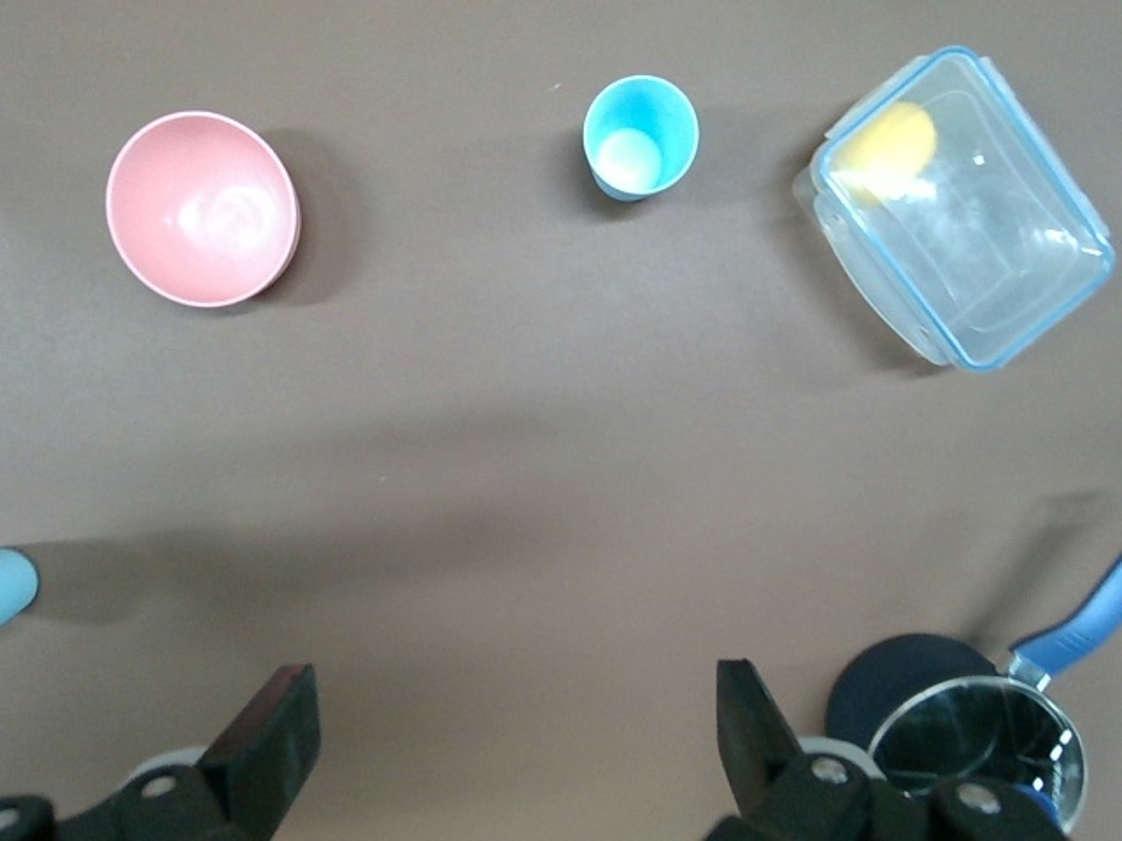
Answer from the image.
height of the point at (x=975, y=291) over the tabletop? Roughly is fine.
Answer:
Approx. 6 centimeters
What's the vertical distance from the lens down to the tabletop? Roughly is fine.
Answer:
Approx. 55 centimeters
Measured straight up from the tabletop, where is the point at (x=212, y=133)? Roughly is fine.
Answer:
Approx. 4 centimeters
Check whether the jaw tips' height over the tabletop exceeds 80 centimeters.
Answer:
No
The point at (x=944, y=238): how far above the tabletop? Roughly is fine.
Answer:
Approx. 6 centimeters
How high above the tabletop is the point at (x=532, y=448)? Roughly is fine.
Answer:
Approx. 0 centimeters
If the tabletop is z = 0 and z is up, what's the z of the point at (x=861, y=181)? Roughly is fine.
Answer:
Approx. 6 centimeters
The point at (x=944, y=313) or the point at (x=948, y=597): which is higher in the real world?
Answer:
The point at (x=944, y=313)
